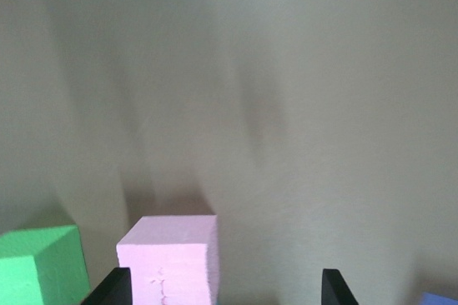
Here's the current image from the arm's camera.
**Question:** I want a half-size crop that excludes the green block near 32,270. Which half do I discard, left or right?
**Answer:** left

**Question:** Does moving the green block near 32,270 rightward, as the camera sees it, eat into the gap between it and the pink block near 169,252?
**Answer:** yes

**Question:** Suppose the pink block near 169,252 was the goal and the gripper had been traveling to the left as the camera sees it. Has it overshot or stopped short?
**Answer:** stopped short

